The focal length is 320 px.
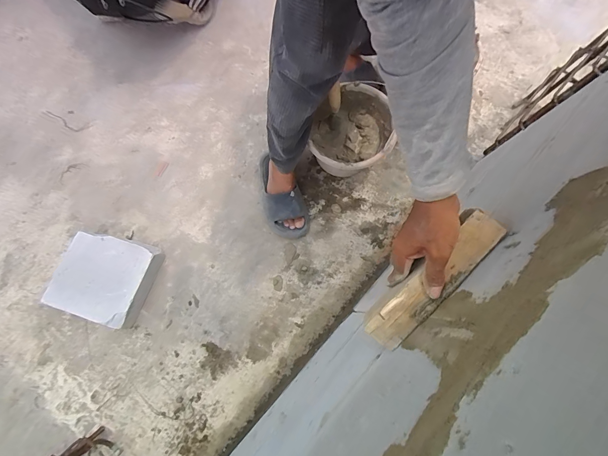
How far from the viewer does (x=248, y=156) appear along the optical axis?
968 mm

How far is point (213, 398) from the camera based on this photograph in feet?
2.709

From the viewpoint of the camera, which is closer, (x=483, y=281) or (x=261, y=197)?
(x=483, y=281)

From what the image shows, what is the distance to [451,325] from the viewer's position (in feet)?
1.109

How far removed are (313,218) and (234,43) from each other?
2.154 feet

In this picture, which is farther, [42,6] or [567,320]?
[42,6]

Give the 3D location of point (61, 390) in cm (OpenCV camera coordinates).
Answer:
(-61.9, 41.4, 82.7)

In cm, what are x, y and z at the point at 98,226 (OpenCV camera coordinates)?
(-58.3, -0.5, 92.2)

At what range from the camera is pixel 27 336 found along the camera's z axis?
856 mm

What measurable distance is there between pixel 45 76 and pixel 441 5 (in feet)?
3.980

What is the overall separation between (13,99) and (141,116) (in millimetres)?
392

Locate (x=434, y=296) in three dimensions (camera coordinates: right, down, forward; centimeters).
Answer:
(15.8, 8.2, 39.2)

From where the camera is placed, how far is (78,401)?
81.8 centimetres

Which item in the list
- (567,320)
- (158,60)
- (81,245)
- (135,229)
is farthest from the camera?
(158,60)

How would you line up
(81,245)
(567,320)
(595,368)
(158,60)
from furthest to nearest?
(158,60)
(81,245)
(567,320)
(595,368)

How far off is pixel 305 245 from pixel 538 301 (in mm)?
695

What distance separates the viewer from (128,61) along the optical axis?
39.90 inches

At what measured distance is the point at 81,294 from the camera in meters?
0.797

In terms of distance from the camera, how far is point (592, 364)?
17.3 centimetres

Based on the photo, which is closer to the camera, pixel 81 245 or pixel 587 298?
pixel 587 298

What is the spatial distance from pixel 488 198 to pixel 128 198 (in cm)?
90.8

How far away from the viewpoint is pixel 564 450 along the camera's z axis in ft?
0.499

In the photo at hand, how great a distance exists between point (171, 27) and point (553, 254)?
1190mm
